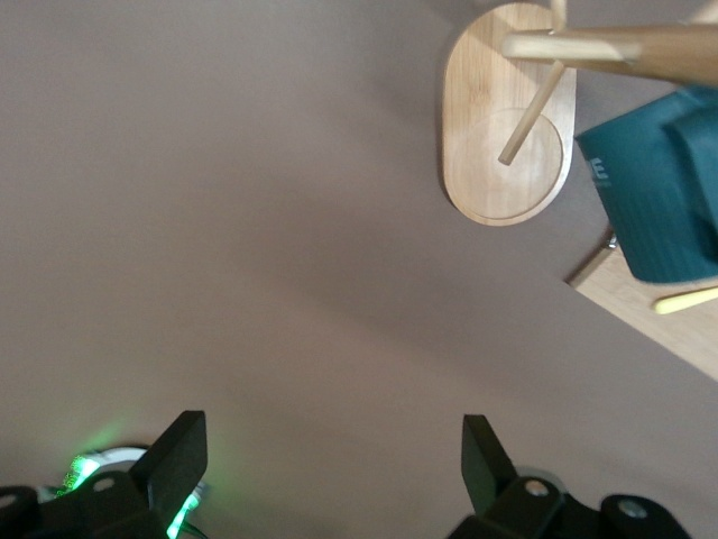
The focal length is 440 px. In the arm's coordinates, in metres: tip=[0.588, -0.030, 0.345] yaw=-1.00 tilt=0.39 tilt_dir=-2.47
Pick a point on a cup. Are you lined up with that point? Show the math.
Cup: pixel (656, 191)
Spot straight below the gripper: (337, 184)
Gap right in the picture ≈ 0.164 m
Gap up in the picture ≈ 0.066 m
Picture right, in the arm's axes = (cos(yaw), sin(yaw)) = (cos(-1.00), sin(-1.00)) = (0.540, -0.841)
Picture up, in the arm's axes = (-sin(yaw), cos(yaw)) = (0.841, 0.540)
Move = gap right × picture right + gap up × picture up = 0.164 × (0.540, -0.841) + 0.066 × (0.841, 0.540) = (0.144, -0.102) m
Target = tip + move = (0.588, -0.030) + (0.144, -0.102) = (0.732, -0.132) m
Distance to move = √(0.144² + (-0.102)²) = 0.176 m
Lined up (within 0.02 m)? 0.176 ≥ 0.02, so no
